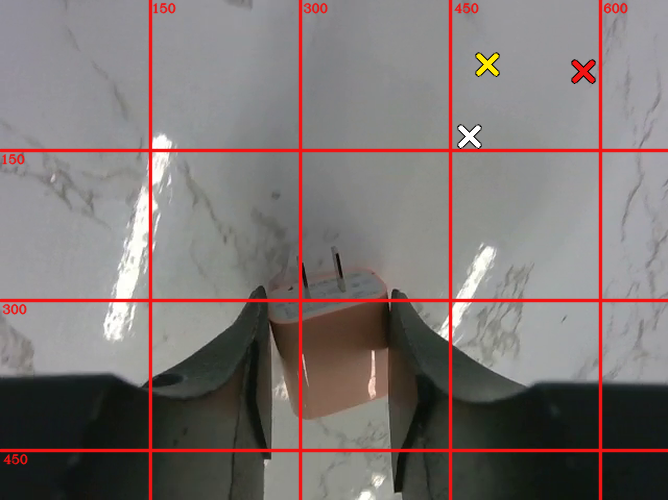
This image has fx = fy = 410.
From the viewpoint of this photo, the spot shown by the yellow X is 143 mm away.
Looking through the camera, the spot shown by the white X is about 151 mm away.
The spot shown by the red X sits 151 mm from the camera.
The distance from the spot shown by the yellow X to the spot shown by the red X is 39 mm.
